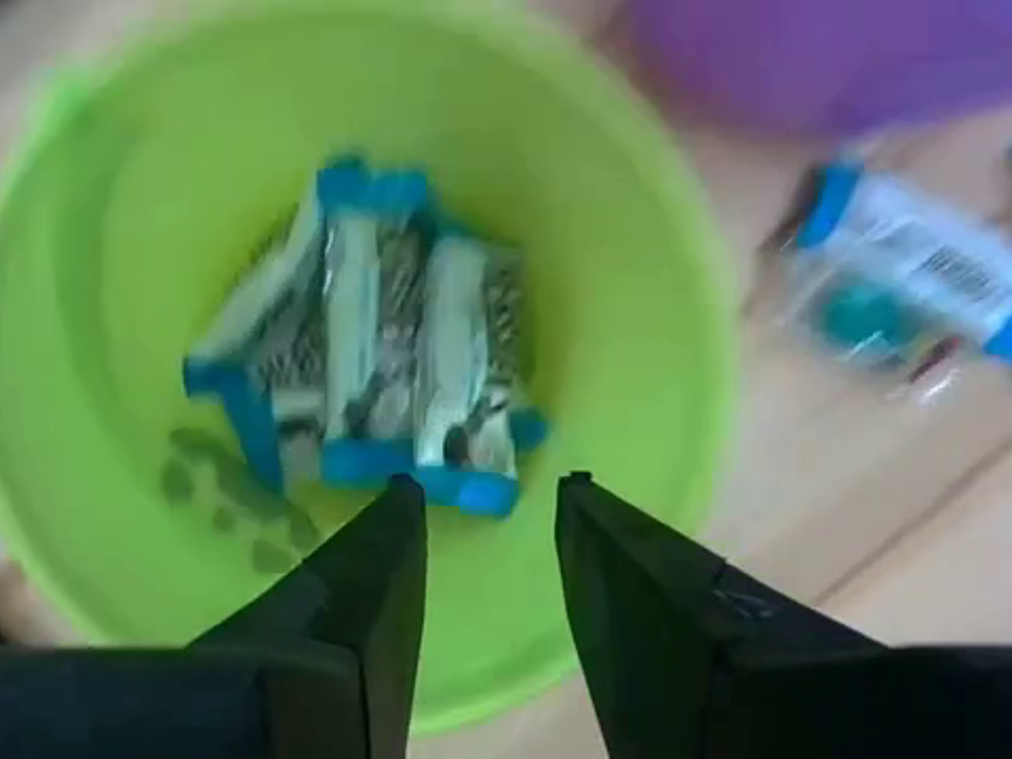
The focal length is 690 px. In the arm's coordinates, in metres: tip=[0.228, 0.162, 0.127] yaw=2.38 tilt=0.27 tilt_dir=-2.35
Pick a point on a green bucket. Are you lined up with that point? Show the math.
Green bucket: at (28, 317)
Where the gripper would land: (467, 431)
Gap right in the image: about -0.095 m
Gap up in the image: about 0.031 m
Image right, in the arm's axes = (cos(yaw), sin(yaw)) = (cos(2.38), sin(2.38)) = (-0.724, 0.690)
Image up, in the arm's axes = (-sin(yaw), cos(yaw)) = (-0.690, -0.724)
Move = gap right * image right + gap up * image up = -0.095 * (-0.724, 0.690) + 0.031 * (-0.690, -0.724) = (0.047, -0.088) m
Target = tip + move = (0.228, 0.162) + (0.047, -0.088) = (0.275, 0.074) m
Length of the move = sqrt(0.047^2 + (-0.088)^2) = 0.100 m
Lined up (within 0.02 m)? 0.100 >= 0.02, so no
